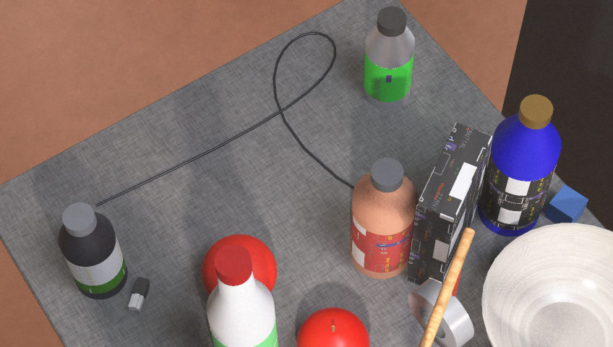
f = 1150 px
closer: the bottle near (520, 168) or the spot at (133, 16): The bottle near (520, 168)
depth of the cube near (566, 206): 1.187 m
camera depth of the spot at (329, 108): 1.289 m
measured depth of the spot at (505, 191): 1.131 m
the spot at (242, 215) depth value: 1.222 m
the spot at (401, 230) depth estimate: 1.097 m
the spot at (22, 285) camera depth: 2.145 m
